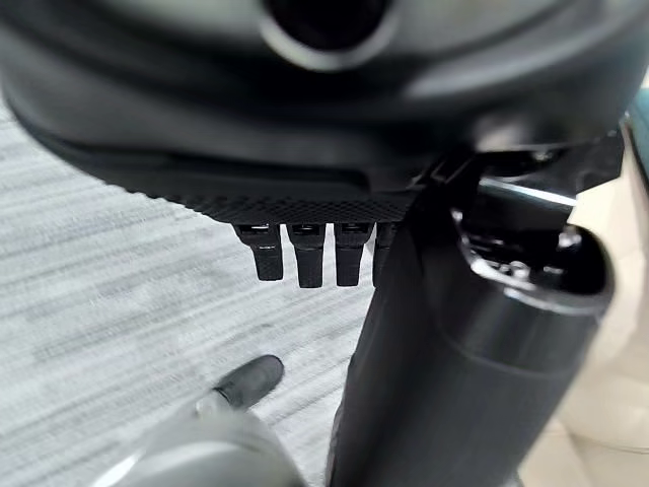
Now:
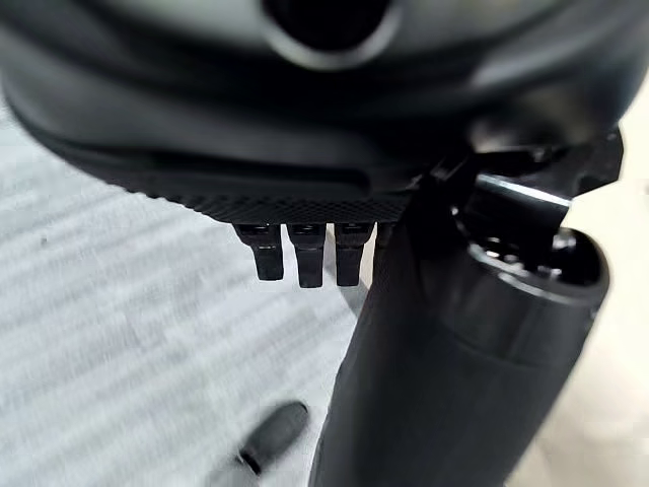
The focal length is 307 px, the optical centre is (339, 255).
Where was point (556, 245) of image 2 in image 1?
on the gripper
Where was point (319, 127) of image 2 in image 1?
on the gripper
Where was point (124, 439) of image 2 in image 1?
[137, 285]
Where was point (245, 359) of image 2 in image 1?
hidden
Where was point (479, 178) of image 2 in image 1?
on the gripper
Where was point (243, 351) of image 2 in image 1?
hidden
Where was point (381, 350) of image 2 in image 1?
on the gripper
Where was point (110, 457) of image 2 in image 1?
[122, 298]
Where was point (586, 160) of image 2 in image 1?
on the gripper
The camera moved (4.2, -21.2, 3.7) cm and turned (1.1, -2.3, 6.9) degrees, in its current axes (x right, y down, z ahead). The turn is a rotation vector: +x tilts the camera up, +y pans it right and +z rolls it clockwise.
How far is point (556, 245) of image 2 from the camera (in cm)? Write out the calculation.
In image 1: it moves with the camera, so can't triangulate
Estimated depth ≈ 5.8 cm
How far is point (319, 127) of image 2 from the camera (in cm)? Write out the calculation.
In image 1: it moves with the camera, so can't triangulate
Estimated depth ≈ 5.0 cm
